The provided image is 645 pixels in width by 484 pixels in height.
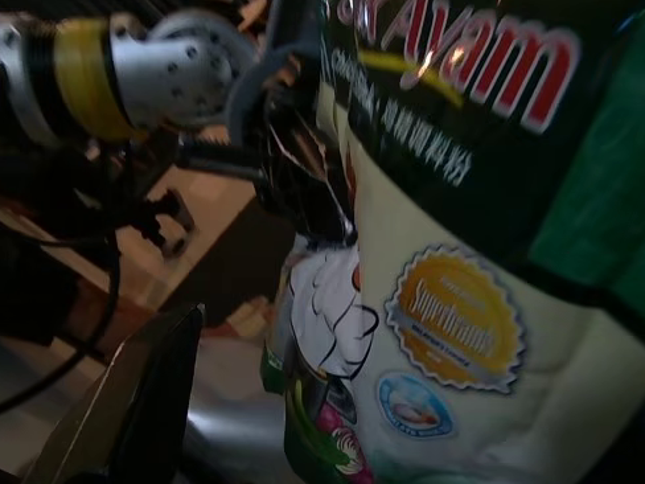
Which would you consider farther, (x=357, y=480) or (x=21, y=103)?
(x=21, y=103)

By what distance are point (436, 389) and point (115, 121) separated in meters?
0.265

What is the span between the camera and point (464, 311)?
2.82 inches

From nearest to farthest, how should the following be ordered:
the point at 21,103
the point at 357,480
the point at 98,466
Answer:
the point at 98,466
the point at 357,480
the point at 21,103

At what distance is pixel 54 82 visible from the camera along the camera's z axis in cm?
27.2

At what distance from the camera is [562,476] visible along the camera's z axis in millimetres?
71

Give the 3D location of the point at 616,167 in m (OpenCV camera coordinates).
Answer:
(0.041, -0.011, 0.075)

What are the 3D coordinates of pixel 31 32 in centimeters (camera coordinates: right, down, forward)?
(-14.9, -10.7, 26.6)

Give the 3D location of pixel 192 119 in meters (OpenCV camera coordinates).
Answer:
(-0.075, -0.070, 0.302)

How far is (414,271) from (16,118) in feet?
0.898

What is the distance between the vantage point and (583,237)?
0.240 ft

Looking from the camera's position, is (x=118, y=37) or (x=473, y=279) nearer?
(x=473, y=279)

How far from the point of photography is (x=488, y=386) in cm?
7.4

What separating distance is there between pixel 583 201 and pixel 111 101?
0.265 m

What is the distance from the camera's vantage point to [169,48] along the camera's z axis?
0.276 metres

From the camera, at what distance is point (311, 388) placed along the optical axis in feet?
0.379

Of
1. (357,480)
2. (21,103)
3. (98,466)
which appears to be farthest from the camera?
(21,103)

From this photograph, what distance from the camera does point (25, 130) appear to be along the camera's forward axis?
283mm

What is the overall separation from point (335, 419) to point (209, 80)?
0.225 meters

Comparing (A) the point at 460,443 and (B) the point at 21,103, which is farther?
(B) the point at 21,103

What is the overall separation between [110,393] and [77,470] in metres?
0.013

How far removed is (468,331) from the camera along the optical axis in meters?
0.072
